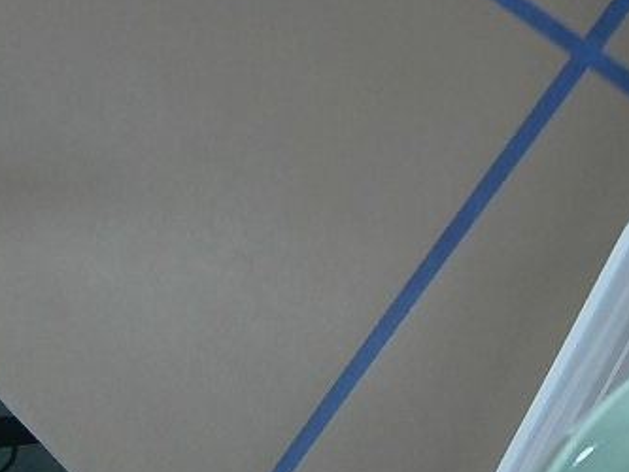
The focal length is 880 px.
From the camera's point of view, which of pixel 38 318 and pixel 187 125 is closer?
pixel 187 125

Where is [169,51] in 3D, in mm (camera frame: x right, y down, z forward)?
(-77, -99, 481)

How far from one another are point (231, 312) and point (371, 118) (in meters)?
0.131

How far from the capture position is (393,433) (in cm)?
44.1

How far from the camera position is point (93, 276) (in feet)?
1.708

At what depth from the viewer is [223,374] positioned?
485 mm

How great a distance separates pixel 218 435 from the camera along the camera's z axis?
1.611 feet

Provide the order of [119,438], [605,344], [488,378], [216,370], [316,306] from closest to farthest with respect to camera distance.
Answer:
[605,344], [488,378], [316,306], [216,370], [119,438]

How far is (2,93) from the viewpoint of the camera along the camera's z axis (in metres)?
0.538

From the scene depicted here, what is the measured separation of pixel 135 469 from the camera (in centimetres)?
52.0

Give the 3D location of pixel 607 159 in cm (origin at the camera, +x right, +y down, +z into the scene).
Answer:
(13.0, -3.4, 37.7)

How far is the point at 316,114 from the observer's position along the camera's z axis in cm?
44.3

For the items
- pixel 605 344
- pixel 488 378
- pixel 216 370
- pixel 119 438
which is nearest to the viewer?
pixel 605 344

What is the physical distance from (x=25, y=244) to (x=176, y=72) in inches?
5.72

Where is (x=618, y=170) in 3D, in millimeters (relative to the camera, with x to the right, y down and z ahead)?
(134, -28, 375)

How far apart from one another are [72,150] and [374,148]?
187mm

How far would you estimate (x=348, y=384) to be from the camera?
1.479 ft

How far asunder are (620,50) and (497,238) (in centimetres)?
10.3

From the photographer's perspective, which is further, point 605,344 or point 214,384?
point 214,384

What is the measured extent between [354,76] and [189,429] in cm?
21.4

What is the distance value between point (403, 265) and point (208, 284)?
0.373 feet

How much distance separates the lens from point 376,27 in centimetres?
42.3

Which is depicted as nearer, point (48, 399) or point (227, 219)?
point (227, 219)
